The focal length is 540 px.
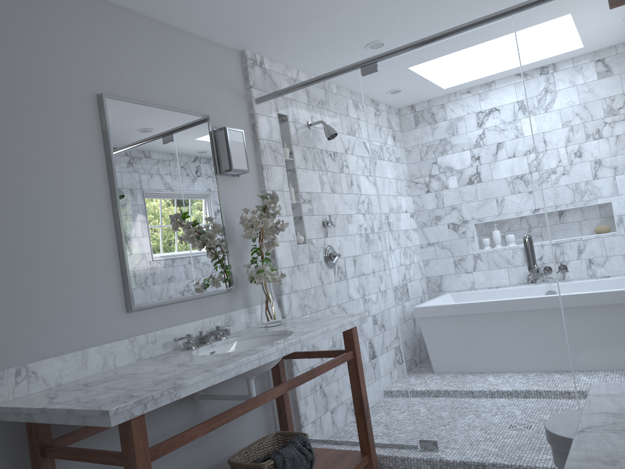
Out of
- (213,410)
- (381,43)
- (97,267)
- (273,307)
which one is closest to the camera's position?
(97,267)

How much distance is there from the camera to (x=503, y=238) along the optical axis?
258 inches

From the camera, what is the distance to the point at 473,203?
682 cm

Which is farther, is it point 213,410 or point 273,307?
point 273,307

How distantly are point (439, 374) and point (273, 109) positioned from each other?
4.00m

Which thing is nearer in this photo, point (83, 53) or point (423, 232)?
point (83, 53)

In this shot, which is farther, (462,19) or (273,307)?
(462,19)

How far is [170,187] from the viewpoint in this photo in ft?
8.78

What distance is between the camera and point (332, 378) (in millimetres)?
5707

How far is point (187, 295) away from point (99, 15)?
137 centimetres

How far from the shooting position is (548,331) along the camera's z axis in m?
5.27

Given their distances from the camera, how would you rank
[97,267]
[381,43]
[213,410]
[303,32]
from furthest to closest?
[381,43]
[303,32]
[213,410]
[97,267]

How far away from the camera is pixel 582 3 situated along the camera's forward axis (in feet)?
20.6

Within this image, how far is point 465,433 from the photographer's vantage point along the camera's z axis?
4560 mm

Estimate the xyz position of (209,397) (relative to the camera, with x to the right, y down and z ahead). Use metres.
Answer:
(-0.49, 0.78, 2.60)

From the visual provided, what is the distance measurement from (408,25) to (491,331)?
11.1ft

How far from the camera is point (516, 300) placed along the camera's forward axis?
215 inches

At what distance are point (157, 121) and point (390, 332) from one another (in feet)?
13.7

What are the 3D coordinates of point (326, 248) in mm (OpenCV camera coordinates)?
(166, 166, 6262)

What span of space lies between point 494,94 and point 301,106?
2604 mm

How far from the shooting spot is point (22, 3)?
7.16 feet

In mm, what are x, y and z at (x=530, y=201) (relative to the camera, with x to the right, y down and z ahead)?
(2607, -390, 6467)

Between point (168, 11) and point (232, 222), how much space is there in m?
1.14
